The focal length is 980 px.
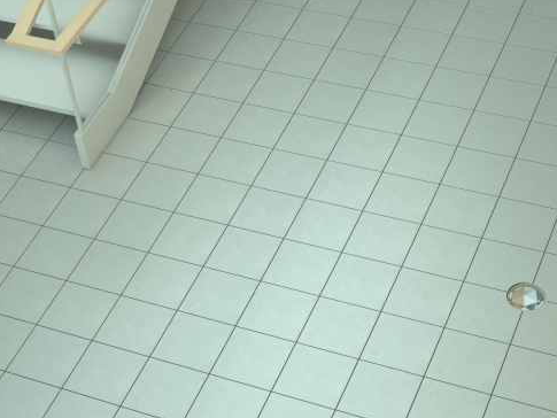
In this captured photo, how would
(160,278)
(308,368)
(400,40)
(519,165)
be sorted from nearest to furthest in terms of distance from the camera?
1. (308,368)
2. (160,278)
3. (519,165)
4. (400,40)

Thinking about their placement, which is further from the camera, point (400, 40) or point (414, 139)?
point (400, 40)

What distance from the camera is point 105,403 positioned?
4.59 metres

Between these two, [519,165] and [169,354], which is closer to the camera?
[169,354]

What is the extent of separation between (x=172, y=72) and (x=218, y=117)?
0.54 m

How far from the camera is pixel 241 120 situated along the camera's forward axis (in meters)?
6.11

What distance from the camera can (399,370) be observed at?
4660 mm

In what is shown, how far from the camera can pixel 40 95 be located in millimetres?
6100

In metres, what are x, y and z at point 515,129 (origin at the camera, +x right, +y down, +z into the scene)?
(1.31, -0.40, 5.91)

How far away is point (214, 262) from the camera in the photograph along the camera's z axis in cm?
526

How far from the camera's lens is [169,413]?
14.9 feet

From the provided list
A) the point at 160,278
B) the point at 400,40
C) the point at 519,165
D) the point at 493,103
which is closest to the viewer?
the point at 160,278

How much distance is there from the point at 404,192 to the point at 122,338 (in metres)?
1.74

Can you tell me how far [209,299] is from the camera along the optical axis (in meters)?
5.07

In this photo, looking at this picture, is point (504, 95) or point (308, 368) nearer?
point (308, 368)

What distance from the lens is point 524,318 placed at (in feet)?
15.9

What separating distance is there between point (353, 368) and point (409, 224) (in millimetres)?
1011

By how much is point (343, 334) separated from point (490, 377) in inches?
29.0

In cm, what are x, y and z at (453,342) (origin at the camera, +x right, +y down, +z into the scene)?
(84, 63, 477)

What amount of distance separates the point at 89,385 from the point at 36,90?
84.1 inches

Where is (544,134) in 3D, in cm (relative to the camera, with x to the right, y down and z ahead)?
(147, -37, 586)

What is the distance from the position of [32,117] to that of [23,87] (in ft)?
0.58

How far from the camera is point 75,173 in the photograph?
19.2 feet
